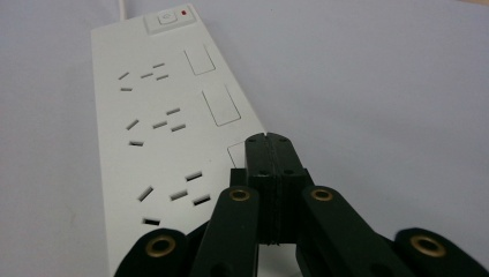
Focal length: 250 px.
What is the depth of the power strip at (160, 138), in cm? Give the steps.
Real span: about 8.7 cm
Edges: (100, 144), (263, 130)
Span in the image = sqrt((263 - 100)^2 + (144 - 130)^2) = 164 px
Distance = focal length * real span / span in the image = 250 * 8.7 / 164 = 13.3 cm
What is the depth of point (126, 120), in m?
0.140
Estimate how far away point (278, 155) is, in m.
0.089
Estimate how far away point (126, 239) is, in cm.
10.3
